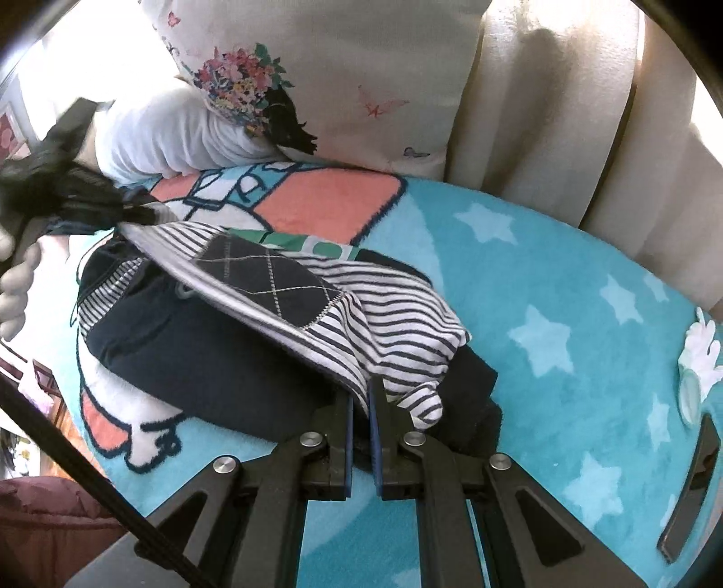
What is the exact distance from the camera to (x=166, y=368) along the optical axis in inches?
6.34

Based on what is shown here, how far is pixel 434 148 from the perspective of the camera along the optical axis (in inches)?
9.51

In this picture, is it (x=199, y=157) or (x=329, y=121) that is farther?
(x=199, y=157)

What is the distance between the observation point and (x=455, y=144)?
0.237 metres

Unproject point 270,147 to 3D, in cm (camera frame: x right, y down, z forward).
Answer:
(-10.6, -19.9, 28.8)

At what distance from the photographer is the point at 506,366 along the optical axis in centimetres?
16.5

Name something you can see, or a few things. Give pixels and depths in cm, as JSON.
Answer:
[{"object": "cream floral cushion", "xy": [344, 77], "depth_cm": 15.8}, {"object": "cream padded backrest", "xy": [556, 113], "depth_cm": 14.9}, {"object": "turquoise blanket", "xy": [565, 290], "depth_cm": 18.8}]

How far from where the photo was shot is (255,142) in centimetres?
27.8

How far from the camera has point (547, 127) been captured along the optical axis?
16.8 cm

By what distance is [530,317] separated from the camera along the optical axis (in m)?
0.180

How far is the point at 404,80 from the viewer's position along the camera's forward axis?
0.155 metres

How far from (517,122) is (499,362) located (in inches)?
8.70

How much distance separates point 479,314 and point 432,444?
135 millimetres

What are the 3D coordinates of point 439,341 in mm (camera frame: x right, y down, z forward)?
(43, 16, 140)

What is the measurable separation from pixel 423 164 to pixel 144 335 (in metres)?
0.313

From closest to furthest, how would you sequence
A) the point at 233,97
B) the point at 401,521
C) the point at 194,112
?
the point at 401,521
the point at 233,97
the point at 194,112

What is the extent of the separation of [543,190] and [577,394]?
0.203 m

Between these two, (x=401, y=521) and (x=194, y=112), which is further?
(x=194, y=112)
